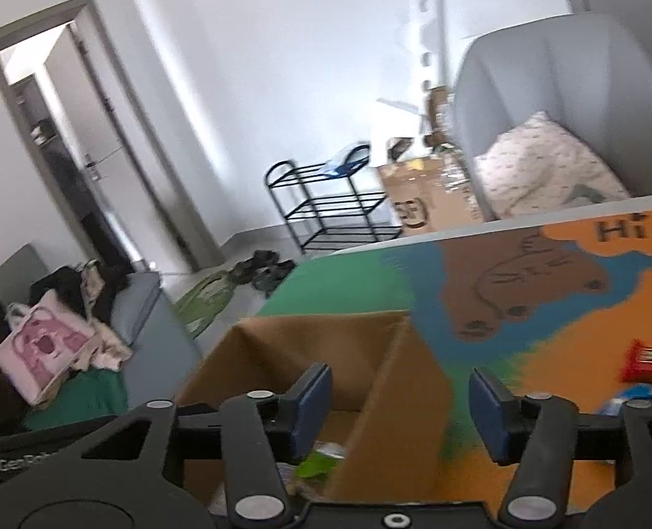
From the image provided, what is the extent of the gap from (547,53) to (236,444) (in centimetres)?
107.6

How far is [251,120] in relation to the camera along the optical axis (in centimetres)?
255.1

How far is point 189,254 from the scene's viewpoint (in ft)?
10.44

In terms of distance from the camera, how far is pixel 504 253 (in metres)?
0.47

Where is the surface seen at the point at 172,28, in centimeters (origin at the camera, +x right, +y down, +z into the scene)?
(-97.1, -139.9, 243.2)

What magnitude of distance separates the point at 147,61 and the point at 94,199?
52.01 inches

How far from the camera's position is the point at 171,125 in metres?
2.79

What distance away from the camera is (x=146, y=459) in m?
0.07

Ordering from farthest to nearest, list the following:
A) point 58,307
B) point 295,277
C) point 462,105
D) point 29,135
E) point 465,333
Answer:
point 29,135, point 58,307, point 462,105, point 295,277, point 465,333

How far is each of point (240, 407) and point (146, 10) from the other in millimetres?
3054

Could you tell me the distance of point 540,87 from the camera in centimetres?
91.0

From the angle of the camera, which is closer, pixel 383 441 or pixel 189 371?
pixel 383 441

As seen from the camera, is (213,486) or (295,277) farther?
(295,277)

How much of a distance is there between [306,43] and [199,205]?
136.7 centimetres

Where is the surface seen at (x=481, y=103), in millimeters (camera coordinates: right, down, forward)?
(341, -364, 958)

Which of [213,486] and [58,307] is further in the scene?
[58,307]

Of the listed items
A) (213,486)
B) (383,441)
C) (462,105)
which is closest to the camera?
(383,441)

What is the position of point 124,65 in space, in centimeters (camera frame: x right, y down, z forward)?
(-132.8, -124.4, 257.6)

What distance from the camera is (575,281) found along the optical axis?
1.246 ft

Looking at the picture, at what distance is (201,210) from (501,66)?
2427mm

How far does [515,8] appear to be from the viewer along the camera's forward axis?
1531 millimetres

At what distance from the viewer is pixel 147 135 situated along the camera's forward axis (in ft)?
8.97

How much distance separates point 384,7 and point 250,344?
6.167 feet
